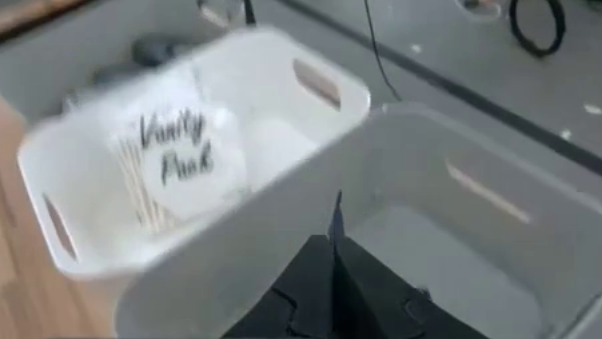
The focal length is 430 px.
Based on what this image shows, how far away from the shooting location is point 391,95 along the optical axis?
67.33 inches

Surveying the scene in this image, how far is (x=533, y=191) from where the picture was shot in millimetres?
211

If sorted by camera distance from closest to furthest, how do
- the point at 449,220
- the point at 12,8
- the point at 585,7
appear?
1. the point at 449,220
2. the point at 12,8
3. the point at 585,7

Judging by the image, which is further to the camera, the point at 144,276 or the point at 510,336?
the point at 510,336

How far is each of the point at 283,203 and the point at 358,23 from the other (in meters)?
2.095

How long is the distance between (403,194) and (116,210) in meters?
0.199

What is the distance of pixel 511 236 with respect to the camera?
23.4 centimetres

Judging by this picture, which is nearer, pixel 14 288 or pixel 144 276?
pixel 144 276

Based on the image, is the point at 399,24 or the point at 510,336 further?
the point at 399,24

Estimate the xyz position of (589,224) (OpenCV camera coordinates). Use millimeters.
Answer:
(127, 24, 190)

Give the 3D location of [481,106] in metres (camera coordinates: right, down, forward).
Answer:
(0.651, -0.229, 1.574)

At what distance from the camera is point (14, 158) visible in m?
0.390

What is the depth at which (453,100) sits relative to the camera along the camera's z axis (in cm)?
162.0

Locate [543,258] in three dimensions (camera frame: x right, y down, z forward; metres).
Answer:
(0.123, 0.045, 0.218)

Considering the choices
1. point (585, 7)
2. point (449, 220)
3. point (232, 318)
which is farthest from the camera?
point (585, 7)

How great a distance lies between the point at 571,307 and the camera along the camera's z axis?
7.71 inches

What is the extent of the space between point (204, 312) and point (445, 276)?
141 millimetres

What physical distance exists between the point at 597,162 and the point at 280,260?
141.5 cm

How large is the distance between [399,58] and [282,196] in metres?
1.754

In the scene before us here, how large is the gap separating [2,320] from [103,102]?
0.159 metres

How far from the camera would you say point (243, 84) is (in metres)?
0.336

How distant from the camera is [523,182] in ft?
0.701

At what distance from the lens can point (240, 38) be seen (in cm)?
32.5
